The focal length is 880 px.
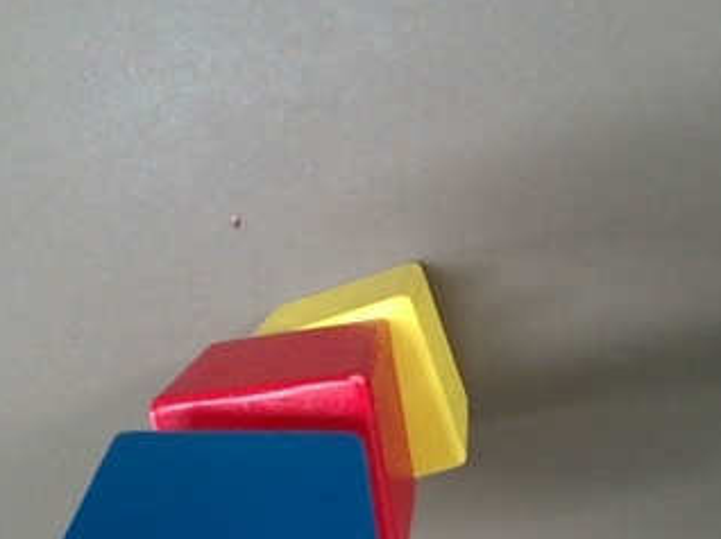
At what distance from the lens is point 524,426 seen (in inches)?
11.01

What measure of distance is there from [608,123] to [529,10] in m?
0.039

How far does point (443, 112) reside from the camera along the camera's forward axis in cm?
26.4

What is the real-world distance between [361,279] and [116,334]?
0.279 ft

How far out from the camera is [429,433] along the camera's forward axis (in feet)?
0.752

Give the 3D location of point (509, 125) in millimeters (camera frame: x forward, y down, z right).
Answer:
(263, -42, 43)

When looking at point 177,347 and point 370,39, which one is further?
point 177,347

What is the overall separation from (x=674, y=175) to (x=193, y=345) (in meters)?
0.156

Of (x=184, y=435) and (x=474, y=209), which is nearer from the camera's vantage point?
(x=184, y=435)

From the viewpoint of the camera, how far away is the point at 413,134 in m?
0.266

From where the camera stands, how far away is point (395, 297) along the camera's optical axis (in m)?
0.228

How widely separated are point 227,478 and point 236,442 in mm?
15

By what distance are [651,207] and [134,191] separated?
15.7cm

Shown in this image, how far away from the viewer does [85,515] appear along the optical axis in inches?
5.69

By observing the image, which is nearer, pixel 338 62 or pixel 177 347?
pixel 338 62

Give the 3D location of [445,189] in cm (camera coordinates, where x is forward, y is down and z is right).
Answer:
(26.8, -2.4, 2.5)

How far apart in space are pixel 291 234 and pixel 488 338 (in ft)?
0.227

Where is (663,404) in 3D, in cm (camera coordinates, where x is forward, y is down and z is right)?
(27.4, 4.2, 9.2)

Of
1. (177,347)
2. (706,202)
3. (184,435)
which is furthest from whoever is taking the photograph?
(177,347)

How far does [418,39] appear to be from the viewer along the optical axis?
0.261 metres

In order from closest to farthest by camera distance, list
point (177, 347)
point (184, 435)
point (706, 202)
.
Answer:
point (184, 435) → point (706, 202) → point (177, 347)

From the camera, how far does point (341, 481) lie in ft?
0.507

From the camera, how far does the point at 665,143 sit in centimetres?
25.9
